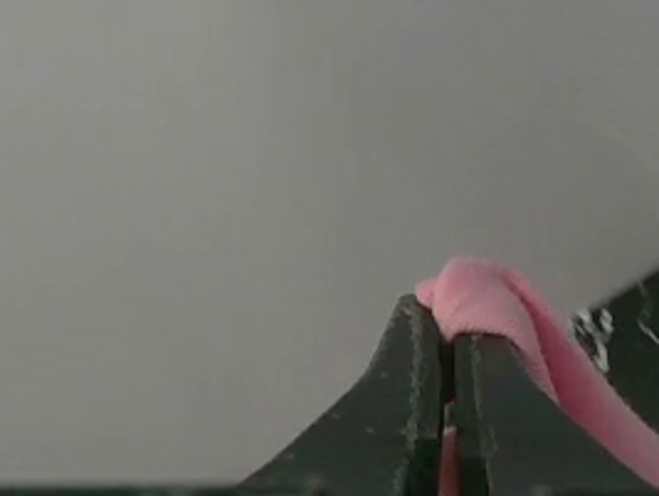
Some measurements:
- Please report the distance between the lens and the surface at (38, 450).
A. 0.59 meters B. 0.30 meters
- A
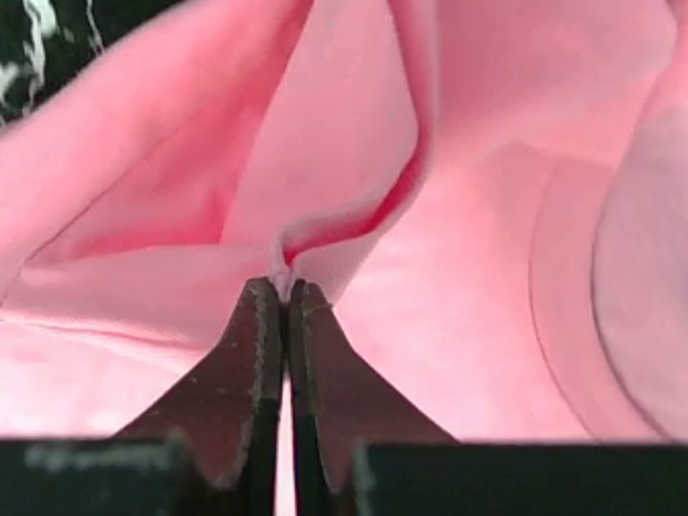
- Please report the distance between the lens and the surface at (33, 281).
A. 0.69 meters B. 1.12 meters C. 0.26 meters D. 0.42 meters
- C
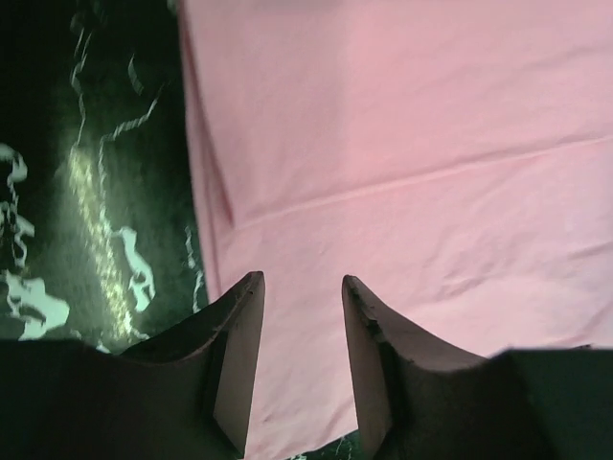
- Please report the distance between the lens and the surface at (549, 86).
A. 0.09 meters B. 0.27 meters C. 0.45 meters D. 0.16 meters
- B
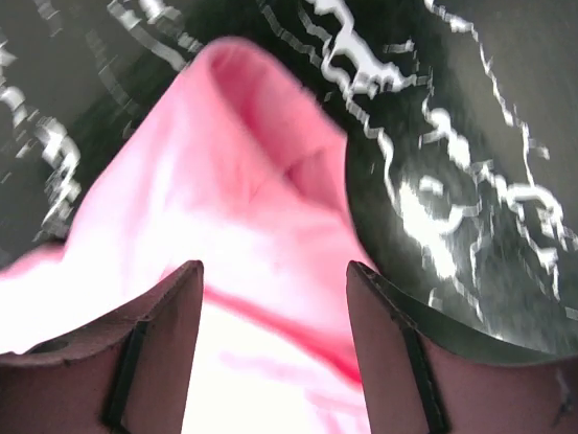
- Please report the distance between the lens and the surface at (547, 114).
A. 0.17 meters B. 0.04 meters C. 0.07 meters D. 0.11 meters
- A
